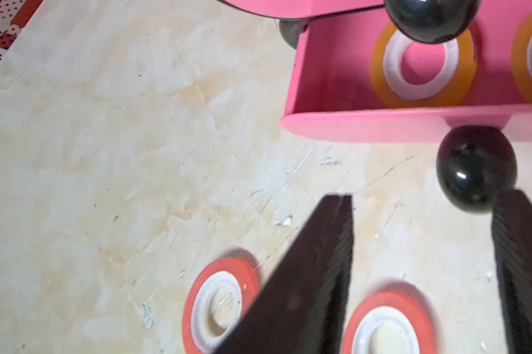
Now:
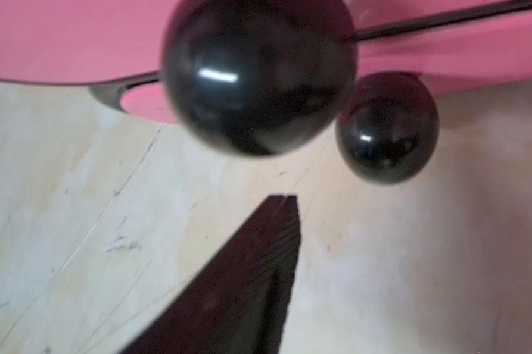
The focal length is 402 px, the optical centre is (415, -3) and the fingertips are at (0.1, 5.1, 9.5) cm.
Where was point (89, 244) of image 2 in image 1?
[308, 160]
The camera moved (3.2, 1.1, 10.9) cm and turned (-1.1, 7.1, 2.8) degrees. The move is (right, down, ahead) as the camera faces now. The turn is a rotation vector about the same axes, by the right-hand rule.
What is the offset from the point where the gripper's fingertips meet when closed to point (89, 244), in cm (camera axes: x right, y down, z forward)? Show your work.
Same point in image 1: (308, 160)
Lens distortion: small
With the camera's turn undone = (308, 160) rotated by (1.1, -7.1, -2.8) degrees = (262, 164)
Parallax in x = 262 - 89 = 173 px
Pixels from centre = 262 - 415 = -153 px
Depth = (focal length * move right - pixels from centre * move ahead) / parallax = (402 * 3.2 - (-153) * 10.9) / 173 = (1286.4 - (-1667.7)) / 173 = 2954.1 / 173 = 17.1 cm
Right of the camera ≈ -13.9 cm
Down from the camera ≈ 9.9 cm
Offset = (right, down, depth) - fingertips = (-13.9, 9.9, 17.1) - (0.1, 5.1, 9.5) = (-14.0, 4.8, 7.6) cm
If I closed now, would that point be between the fingertips? no
